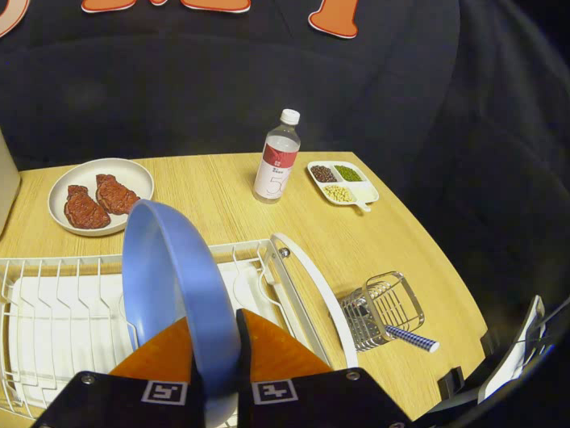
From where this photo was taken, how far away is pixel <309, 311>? 342 millimeters.
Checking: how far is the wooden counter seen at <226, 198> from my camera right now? 472 millimeters.
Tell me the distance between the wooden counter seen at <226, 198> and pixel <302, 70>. 406 millimeters.
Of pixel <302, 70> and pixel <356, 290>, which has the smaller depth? Pixel <356, 290>.
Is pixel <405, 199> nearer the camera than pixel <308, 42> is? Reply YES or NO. NO.
